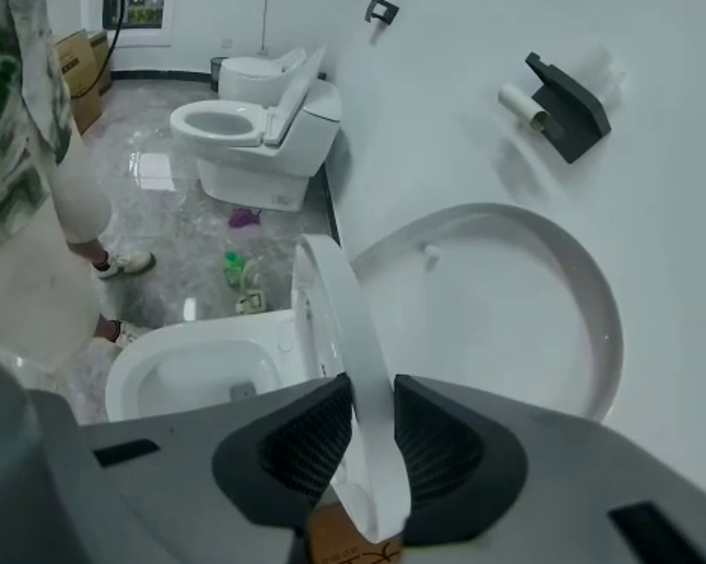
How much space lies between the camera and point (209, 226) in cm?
105.8

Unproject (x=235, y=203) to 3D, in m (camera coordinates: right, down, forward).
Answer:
(-0.661, -0.428, 1.167)

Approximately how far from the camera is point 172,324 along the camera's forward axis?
32.10 inches

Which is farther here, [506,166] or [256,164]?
[256,164]

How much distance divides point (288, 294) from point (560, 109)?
45.11 inches

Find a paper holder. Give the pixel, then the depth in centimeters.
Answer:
[560,104], 25.1 centimeters

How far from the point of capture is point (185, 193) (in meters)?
1.07

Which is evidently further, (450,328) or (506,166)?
(506,166)

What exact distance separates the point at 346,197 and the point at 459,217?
969 millimetres

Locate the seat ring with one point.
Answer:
(339, 319)

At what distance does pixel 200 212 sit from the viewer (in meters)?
1.06

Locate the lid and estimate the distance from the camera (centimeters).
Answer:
(523, 307), 22.2 centimeters

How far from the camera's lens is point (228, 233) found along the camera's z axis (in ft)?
3.55

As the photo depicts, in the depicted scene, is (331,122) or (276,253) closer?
(331,122)

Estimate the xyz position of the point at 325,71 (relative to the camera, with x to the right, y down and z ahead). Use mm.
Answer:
(-284, -1881, 1582)

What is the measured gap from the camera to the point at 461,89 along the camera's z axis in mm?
463

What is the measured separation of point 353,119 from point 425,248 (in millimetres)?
1131

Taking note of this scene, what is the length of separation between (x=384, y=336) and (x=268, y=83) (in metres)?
1.70

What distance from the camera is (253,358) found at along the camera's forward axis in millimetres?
587

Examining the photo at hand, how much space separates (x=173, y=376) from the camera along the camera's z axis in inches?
20.97
